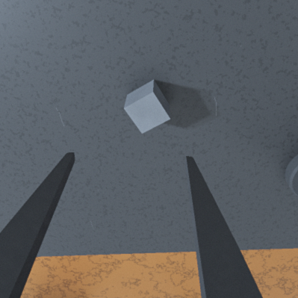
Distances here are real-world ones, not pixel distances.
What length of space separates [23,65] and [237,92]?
0.28 m

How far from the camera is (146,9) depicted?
0.31 m

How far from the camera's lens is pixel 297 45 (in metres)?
0.33

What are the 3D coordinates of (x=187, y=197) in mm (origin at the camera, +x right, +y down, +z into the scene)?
(63, 79, 471)

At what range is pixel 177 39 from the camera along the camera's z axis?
13.03 inches

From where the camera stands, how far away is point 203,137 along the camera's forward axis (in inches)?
15.96

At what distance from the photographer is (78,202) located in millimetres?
486

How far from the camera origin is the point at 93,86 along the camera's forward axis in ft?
1.21

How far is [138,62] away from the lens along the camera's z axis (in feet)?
1.14

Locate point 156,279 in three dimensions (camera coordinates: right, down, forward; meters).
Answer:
(0.050, 0.841, 1.890)

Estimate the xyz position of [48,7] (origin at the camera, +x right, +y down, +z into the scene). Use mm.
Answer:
(-115, -162, 316)

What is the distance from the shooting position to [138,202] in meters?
0.48

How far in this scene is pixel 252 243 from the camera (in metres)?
0.53
